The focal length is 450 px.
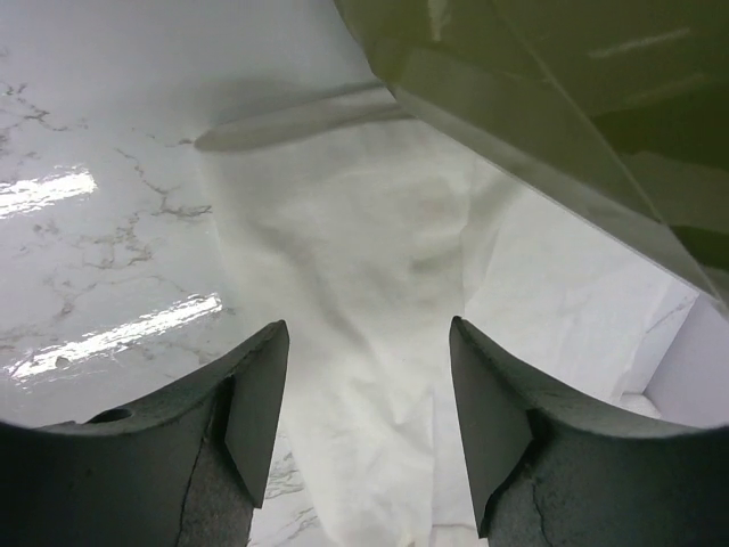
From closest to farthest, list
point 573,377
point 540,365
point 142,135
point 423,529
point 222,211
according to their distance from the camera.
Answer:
1. point 142,135
2. point 222,211
3. point 540,365
4. point 573,377
5. point 423,529

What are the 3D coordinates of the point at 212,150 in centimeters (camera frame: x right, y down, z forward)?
(-5.6, -4.4, 15.6)

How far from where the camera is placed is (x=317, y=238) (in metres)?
0.198

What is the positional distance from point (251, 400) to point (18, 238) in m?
0.104

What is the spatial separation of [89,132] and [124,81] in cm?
1.9

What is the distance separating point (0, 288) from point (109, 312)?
35 mm

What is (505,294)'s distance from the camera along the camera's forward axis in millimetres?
293

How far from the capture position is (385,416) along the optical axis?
0.310m

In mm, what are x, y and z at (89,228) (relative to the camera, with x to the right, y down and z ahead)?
(-96, -16, 151)

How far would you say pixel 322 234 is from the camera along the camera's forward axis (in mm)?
198

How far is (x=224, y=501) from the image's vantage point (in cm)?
8.6

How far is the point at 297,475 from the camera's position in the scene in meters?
0.301

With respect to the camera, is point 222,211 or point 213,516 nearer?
point 213,516

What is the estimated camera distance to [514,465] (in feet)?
0.265

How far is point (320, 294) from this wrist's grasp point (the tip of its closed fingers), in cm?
7.2

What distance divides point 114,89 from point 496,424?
14.0cm

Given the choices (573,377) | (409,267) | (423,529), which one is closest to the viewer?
(409,267)

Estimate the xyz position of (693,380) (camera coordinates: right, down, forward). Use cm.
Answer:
(37.5, 12.2, 51.3)

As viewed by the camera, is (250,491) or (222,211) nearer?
(250,491)

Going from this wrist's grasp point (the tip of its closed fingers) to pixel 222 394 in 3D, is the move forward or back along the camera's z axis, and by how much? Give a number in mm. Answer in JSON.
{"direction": "back", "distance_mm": 63}

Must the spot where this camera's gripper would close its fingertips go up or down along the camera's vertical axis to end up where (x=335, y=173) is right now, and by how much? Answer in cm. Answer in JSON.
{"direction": "up", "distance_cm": 6.0}

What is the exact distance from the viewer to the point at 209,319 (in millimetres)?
195

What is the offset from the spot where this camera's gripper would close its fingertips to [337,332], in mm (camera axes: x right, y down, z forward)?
(-16, 12, 89)

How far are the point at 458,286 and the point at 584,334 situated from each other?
188mm

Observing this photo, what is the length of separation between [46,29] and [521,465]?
15.6 centimetres

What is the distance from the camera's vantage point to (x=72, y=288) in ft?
0.525

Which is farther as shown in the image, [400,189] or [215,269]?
[400,189]
